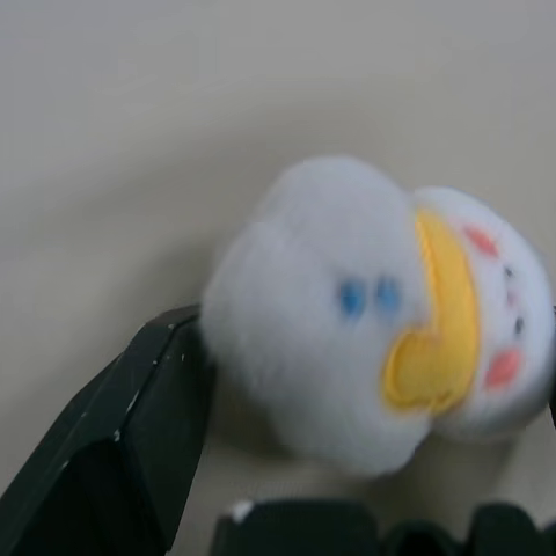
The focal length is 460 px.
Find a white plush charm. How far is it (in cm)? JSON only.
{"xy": [378, 313], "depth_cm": 7.0}
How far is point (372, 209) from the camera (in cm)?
7.6
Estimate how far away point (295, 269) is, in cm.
6.8
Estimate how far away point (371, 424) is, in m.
0.071
